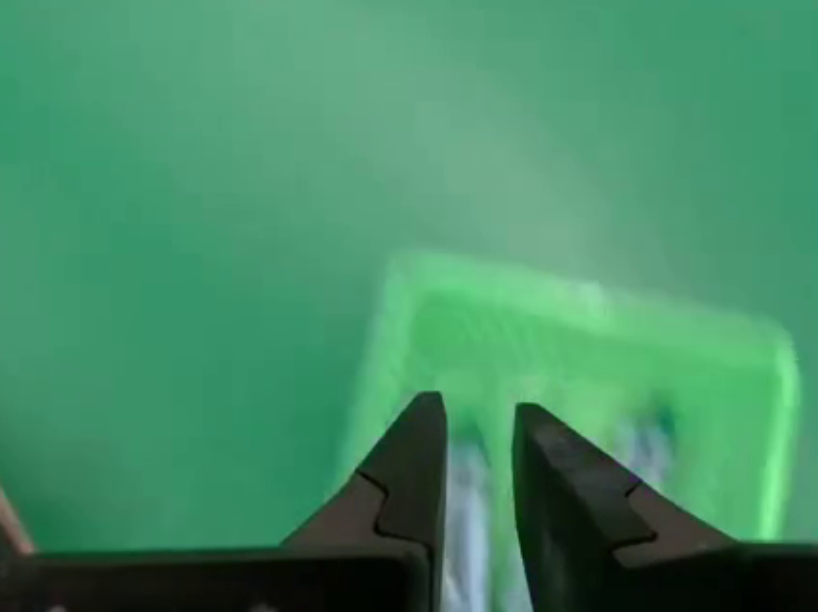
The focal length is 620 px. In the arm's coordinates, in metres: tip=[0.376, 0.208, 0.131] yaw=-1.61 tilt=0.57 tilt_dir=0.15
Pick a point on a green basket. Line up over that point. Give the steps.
Green basket: at (607, 363)
Going straight down, the gripper lands at: (487, 438)
Offset right in the image ≈ 0.041 m
Offset up in the image ≈ 0.025 m
Image right, in the arm's axes = (cos(yaw), sin(yaw)) = (cos(-1.61), sin(-1.61)) = (-0.039, -0.999)
Image up, in the arm's axes = (-sin(yaw), cos(yaw)) = (0.999, -0.039)
Move = offset right * image right + offset up * image up = 0.041 * (-0.039, -0.999) + 0.025 * (0.999, -0.039) = (0.023, -0.042) m
New position = tip + move = (0.376, 0.208) + (0.023, -0.042) = (0.399, 0.166) m
Length of the move = sqrt(0.023^2 + (-0.042)^2) = 0.048 m
Already lined up (within 0.02 m)? 0.048 >= 0.02, so no
